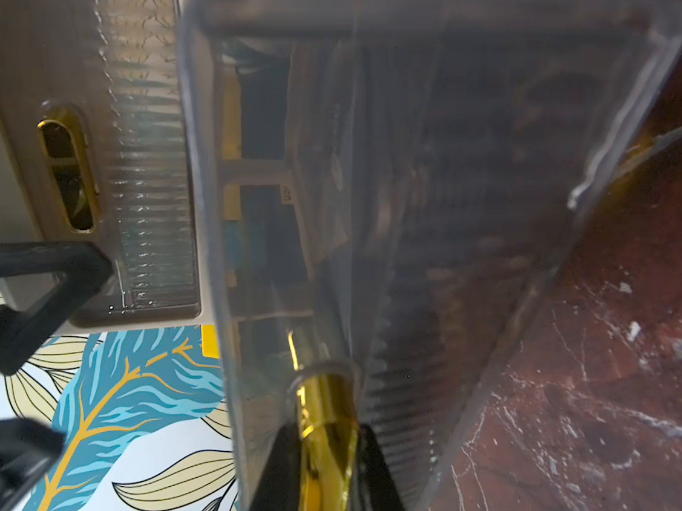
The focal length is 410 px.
(1) I need to know which is nearer the camera, the gold handle seen at column 322, row 485 or the spot at pixel column 21, row 265.
A. the gold handle seen at column 322, row 485 B. the spot at pixel column 21, row 265
Solution: A.
(2) Camera-to-spot at pixel column 83, row 163 range?
A. 0.398 m B. 0.152 m C. 0.246 m
Solution: B.
(3) Report the depth value at the spot at pixel column 636, row 373.
A. 0.165 m B. 0.078 m C. 0.114 m
Solution: A.
